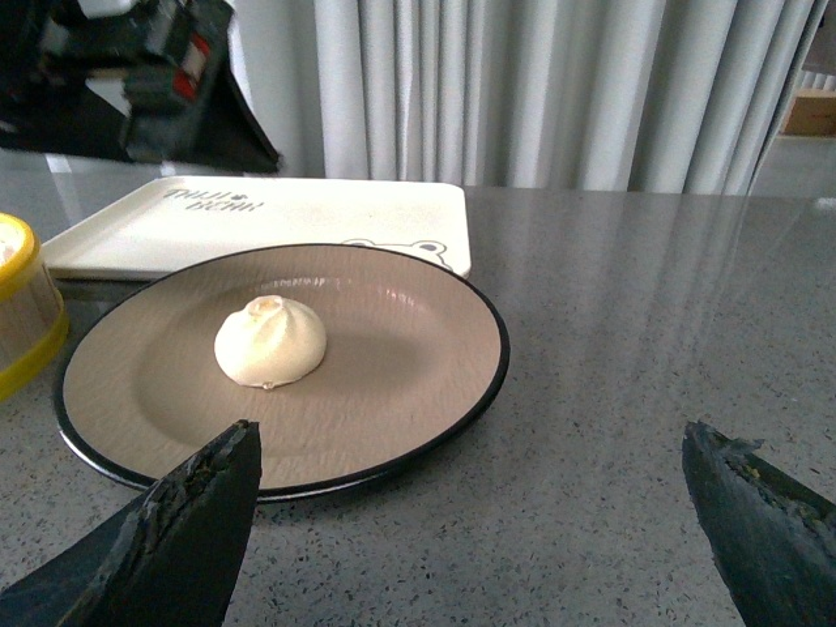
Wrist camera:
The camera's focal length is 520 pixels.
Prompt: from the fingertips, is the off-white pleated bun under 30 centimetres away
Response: yes

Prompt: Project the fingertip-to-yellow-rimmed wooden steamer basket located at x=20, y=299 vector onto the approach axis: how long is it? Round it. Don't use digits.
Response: twenty centimetres

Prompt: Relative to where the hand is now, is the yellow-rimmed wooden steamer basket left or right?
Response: left

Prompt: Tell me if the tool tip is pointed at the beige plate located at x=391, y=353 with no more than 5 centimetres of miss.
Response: no

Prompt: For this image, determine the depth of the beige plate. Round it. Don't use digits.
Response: thirty-one centimetres

